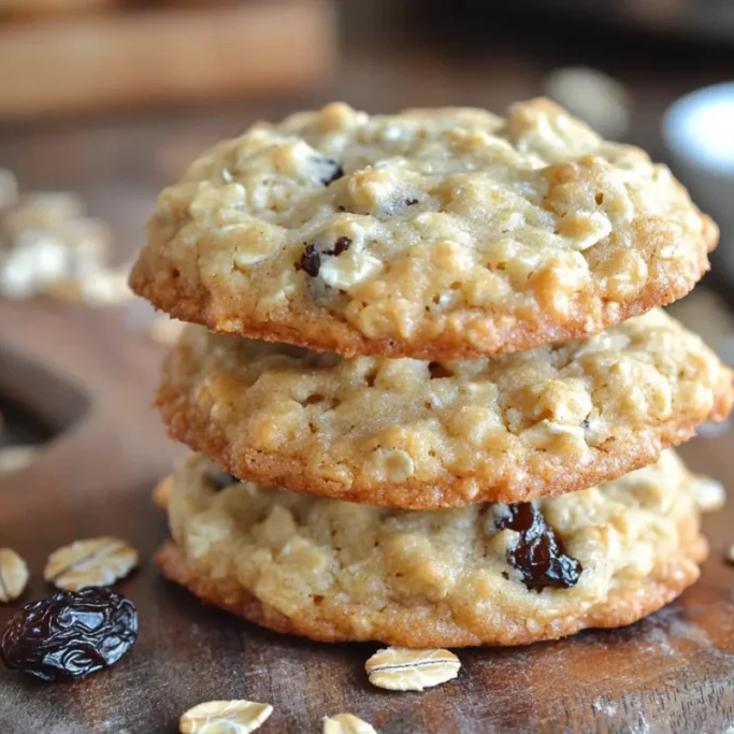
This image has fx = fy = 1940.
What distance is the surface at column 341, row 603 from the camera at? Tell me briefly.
Somewhere near 9.4 in.
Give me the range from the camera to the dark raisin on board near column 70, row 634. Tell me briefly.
9.2 in from the camera.
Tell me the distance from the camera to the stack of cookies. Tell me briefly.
9.5 in, roughly.
